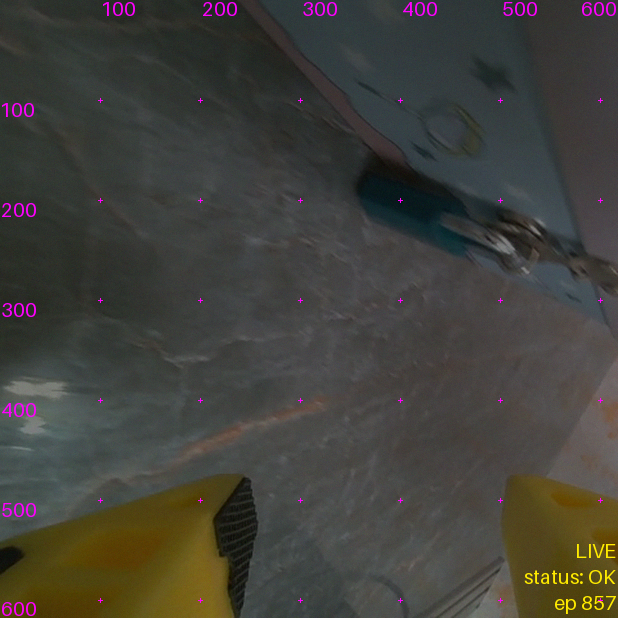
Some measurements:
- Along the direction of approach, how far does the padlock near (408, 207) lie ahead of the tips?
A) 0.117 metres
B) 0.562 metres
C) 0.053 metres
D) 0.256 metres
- C
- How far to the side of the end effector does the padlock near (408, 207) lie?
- Right 0.008 metres.
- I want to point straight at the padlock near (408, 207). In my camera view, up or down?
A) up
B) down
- A
